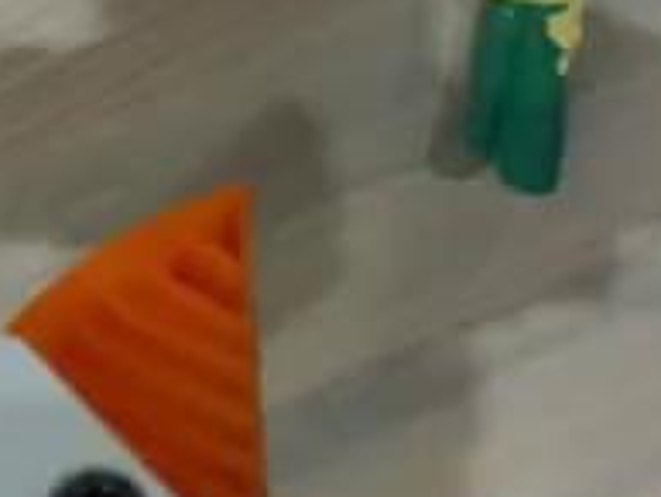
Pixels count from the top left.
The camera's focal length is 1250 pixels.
What's the 3D distance the point at (179, 1) to the point at (32, 217), in millimeters? Use a full sentence.
Answer: Measured in 3D, the distance from the point at (179, 1) to the point at (32, 217) is 65 mm.
What's the spatial distance between the point at (375, 90) and the point at (659, 317), in millimeters? Use a full sentence.
Answer: The 3D distance between the point at (375, 90) and the point at (659, 317) comes to 102 mm.
Give me the depth of the point at (179, 1). (Unit: millimeters) Tell me briefly.
Answer: The point at (179, 1) sits 306 mm from the camera.
Taking depth into account, what's the distance between the point at (354, 258) and the point at (53, 251), in millimeters? Use a full sentence.
Answer: The actual distance between the point at (354, 258) and the point at (53, 251) is close to 78 mm.
